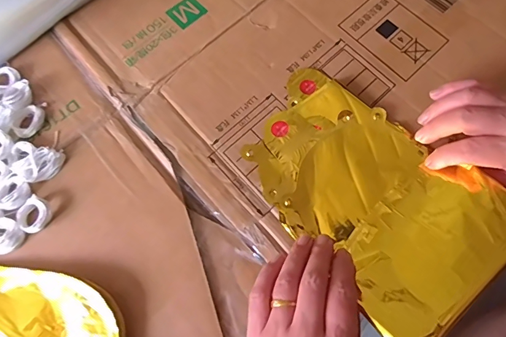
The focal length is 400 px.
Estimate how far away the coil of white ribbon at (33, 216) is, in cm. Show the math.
Opposite edges: (46, 202), (22, 231)
True size ≈ 3.1 cm
Apparent size = √((46 − 22)² + (231 − 202)²) = 38 px
Distance from the camera = focal length × true size ÷ apparent size = 400 × 3.1 ÷ 38 = 32.6 cm
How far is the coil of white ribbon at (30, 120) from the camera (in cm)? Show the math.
Opposite edges: (28, 105), (28, 139)
True size ≈ 3.1 cm
Apparent size = 139 − 105 = 34 px
Distance from the camera = focal length × true size ÷ apparent size = 400 × 3.1 ÷ 34 = 36.5 cm
